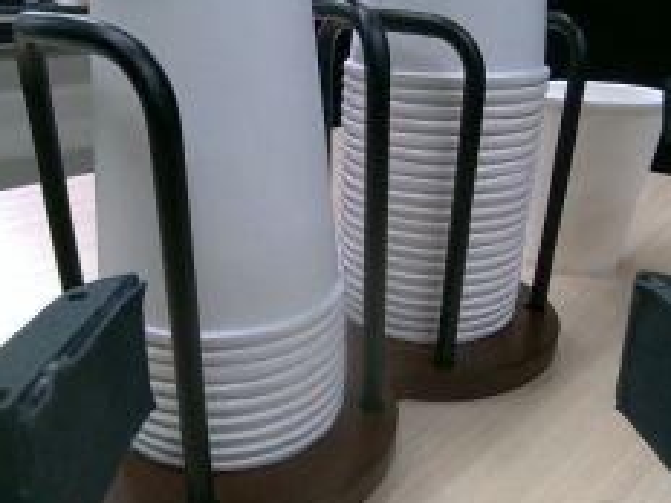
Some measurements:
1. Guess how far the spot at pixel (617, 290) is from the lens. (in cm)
31.5
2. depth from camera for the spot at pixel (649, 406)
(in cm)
8.9
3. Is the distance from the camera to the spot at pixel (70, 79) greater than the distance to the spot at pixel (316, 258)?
yes
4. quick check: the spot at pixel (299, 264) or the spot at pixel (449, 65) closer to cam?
spot at pixel (299, 264)
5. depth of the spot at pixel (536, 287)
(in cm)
26.6
